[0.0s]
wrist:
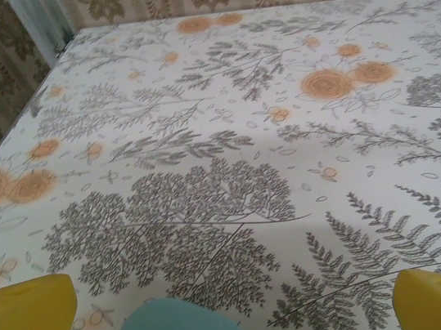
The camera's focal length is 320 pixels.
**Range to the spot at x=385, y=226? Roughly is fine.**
17 cm.

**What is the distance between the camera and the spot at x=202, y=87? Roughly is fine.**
28 cm.

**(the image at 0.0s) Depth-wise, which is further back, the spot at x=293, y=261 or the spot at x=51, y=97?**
The spot at x=51, y=97.

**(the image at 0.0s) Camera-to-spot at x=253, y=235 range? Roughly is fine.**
18 cm.

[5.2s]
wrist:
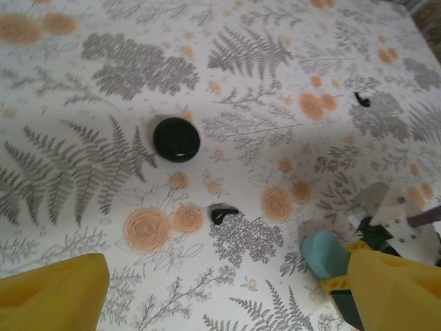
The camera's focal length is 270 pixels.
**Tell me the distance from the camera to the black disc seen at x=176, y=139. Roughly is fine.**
27 cm.

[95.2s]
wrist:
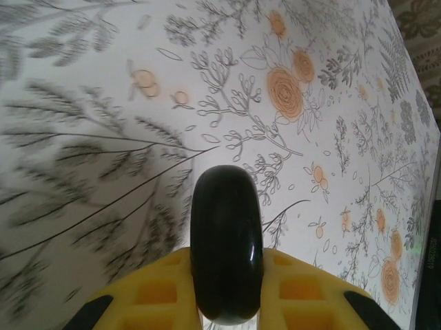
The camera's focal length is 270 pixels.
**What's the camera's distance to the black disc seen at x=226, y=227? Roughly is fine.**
7 cm.

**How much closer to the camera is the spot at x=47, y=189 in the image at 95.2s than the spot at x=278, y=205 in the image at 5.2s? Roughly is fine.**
22 cm.

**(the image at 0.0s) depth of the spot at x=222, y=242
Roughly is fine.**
18 cm.

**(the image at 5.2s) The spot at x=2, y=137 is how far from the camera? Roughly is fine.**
23 cm.

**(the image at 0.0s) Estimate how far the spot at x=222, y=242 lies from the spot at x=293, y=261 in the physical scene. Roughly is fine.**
4 cm.

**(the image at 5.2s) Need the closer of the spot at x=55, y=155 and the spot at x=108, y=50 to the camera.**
The spot at x=55, y=155.

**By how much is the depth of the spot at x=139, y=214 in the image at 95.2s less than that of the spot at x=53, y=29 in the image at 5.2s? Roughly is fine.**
17 cm.

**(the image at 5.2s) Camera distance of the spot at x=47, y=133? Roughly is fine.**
24 cm.

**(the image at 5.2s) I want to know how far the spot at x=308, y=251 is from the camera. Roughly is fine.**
29 cm.

